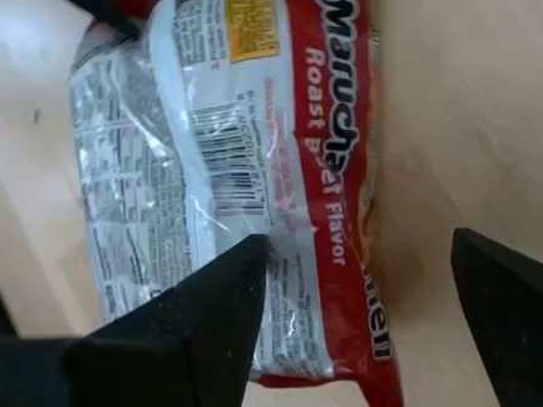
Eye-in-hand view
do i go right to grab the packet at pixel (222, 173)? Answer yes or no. no
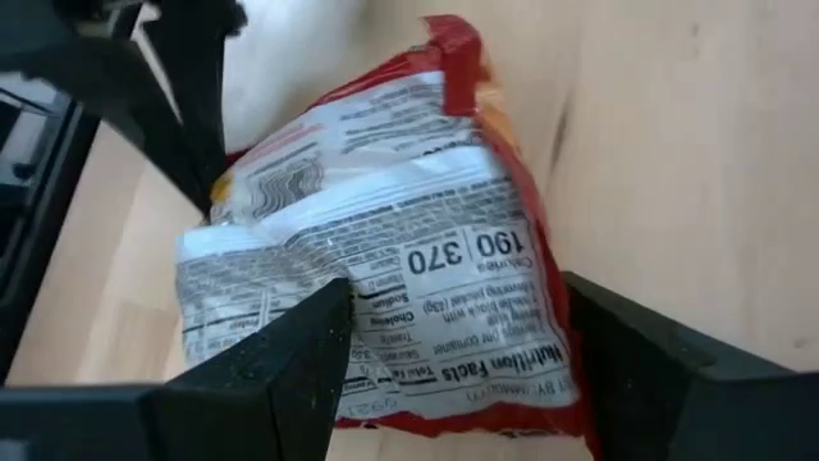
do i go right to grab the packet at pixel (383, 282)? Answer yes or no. no
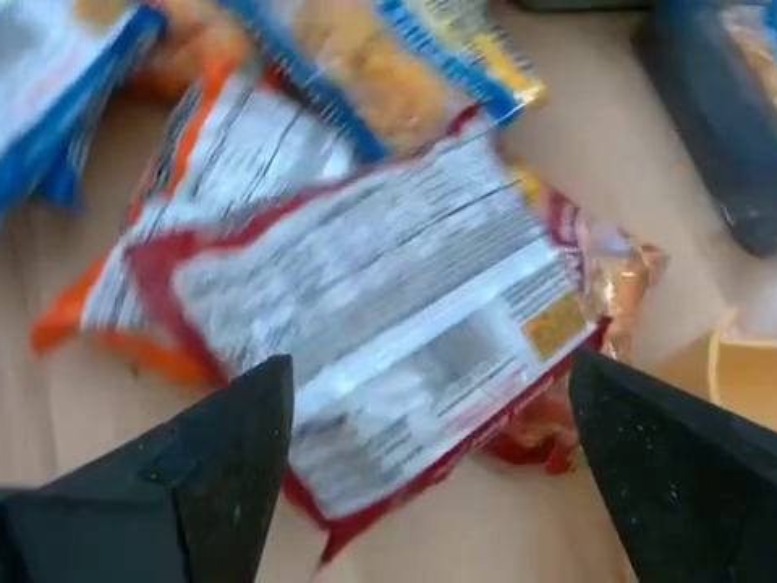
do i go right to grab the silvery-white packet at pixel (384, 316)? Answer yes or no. no
